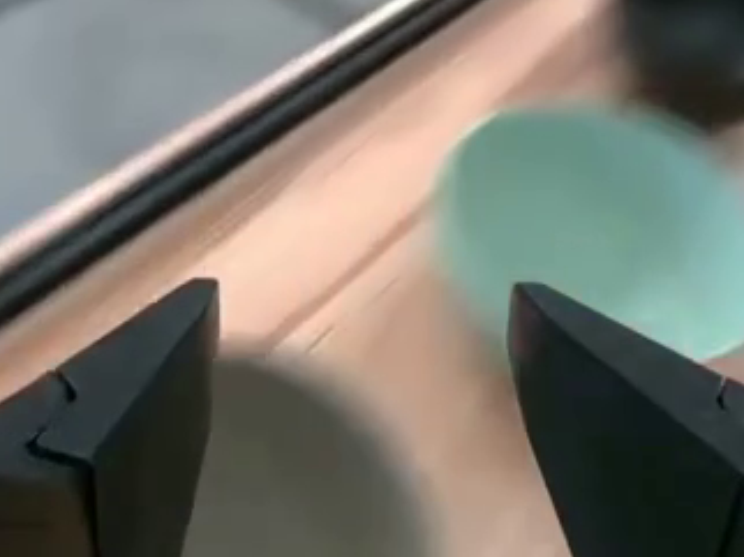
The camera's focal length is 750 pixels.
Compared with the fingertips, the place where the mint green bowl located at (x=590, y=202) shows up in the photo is higher.
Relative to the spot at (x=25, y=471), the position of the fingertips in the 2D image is higher.
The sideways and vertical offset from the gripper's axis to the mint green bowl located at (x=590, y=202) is 13.9 centimeters right and 8.7 centimeters down.
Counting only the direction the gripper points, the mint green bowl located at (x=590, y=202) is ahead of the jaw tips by 27.7 centimeters.
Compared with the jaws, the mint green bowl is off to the right.
